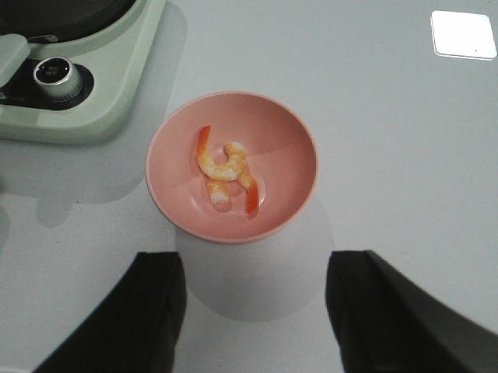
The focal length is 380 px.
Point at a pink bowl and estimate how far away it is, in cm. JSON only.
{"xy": [275, 137], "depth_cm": 33.9}
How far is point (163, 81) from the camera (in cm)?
41.2
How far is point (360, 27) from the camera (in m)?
0.448
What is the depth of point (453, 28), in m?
0.446
